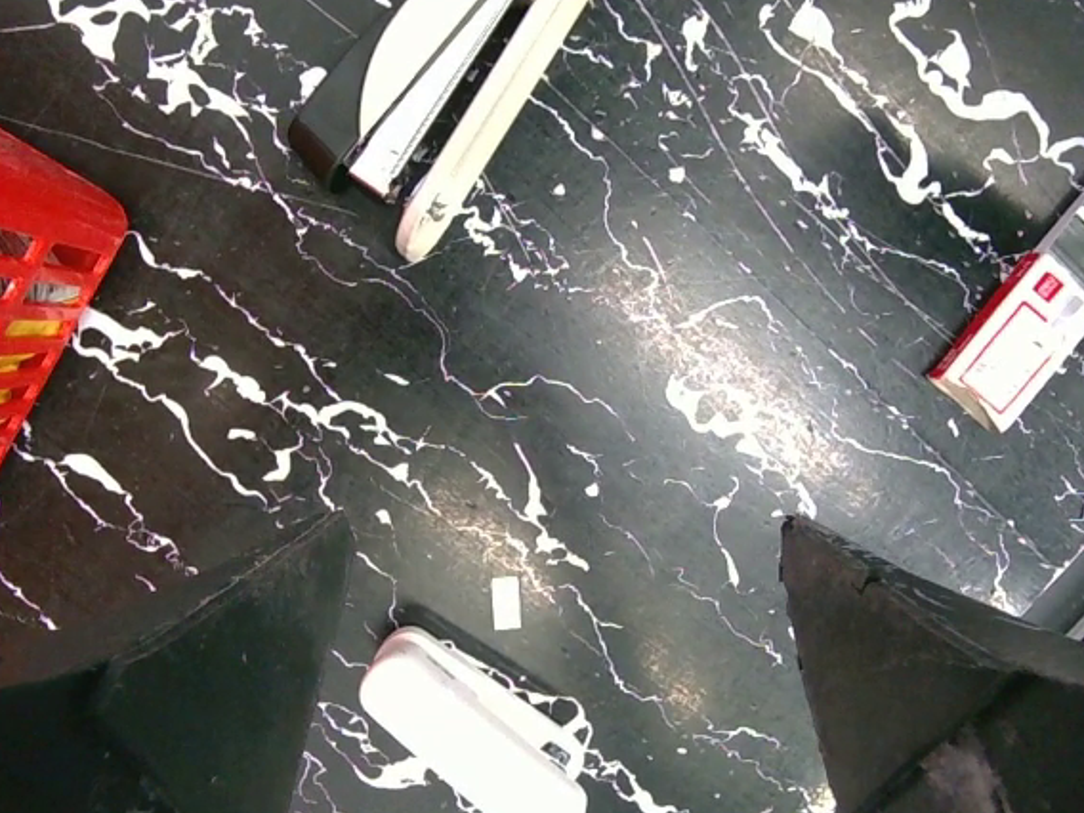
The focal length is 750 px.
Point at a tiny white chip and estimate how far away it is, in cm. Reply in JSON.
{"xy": [504, 590], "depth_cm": 32.8}
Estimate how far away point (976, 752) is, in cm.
7.8
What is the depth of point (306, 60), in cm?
28.9
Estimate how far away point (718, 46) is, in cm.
29.8
